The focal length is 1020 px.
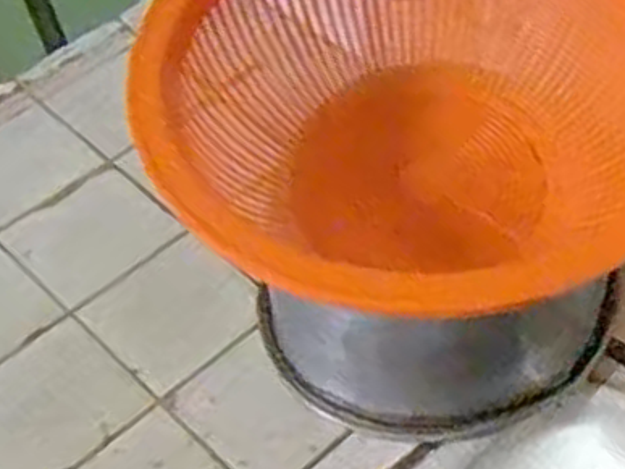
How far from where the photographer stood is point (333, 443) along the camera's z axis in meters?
0.654

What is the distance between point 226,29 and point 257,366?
233mm

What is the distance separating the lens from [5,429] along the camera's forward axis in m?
0.698

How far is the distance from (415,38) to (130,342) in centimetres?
28.9

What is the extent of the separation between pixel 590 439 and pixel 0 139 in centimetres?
55.4

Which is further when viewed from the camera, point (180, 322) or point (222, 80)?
point (180, 322)

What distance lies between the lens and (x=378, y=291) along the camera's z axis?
0.439 metres

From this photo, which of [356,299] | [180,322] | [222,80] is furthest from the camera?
[180,322]

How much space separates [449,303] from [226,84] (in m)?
0.231

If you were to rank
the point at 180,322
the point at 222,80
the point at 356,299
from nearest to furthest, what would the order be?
the point at 356,299
the point at 222,80
the point at 180,322

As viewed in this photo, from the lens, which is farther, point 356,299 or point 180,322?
point 180,322

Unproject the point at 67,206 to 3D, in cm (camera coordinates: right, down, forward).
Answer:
(-19.1, -2.1, 83.2)

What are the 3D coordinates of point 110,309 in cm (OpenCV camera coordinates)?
(-14.5, 5.5, 75.9)

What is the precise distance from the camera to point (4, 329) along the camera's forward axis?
75.2 centimetres

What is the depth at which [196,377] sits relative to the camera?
27.54 inches

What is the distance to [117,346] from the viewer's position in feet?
2.405

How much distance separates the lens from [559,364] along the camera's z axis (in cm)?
64.9

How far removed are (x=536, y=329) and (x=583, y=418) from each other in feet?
0.223

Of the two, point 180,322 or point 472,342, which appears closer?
point 472,342

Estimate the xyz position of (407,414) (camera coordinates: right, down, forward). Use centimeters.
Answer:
(6.1, 11.5, 64.8)

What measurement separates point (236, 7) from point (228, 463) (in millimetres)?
282

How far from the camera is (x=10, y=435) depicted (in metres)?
0.694

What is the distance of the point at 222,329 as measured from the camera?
2.351 feet
